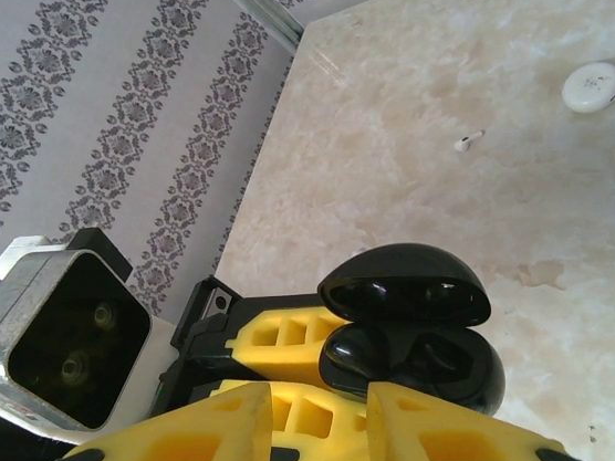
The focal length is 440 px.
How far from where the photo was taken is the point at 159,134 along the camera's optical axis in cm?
73.8

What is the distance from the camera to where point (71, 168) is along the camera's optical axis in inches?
25.65

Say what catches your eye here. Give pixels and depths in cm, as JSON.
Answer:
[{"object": "desk", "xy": [428, 201], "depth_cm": 50.4}, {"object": "white earbud", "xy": [469, 142], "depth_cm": 49.2}]

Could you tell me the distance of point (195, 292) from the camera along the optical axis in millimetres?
196

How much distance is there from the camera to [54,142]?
63.5 cm

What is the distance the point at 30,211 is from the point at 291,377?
616 millimetres

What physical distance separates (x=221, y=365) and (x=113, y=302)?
1.74 inches

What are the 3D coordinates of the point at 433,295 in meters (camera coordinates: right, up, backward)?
(0.032, -0.017, -0.109)

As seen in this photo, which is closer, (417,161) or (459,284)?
(459,284)

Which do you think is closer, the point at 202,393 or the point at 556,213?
the point at 202,393

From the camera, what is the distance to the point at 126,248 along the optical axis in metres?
0.715

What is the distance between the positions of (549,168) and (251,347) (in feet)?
1.268

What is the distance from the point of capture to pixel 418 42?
611 millimetres

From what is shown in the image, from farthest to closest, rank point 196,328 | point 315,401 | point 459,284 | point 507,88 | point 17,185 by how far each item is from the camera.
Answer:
point 17,185, point 507,88, point 196,328, point 315,401, point 459,284

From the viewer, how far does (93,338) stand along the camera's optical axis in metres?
0.128

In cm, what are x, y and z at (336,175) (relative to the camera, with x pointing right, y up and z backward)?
(4.3, 8.0, -63.0)

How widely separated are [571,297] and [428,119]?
28.0 cm

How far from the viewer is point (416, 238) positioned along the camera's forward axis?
497mm
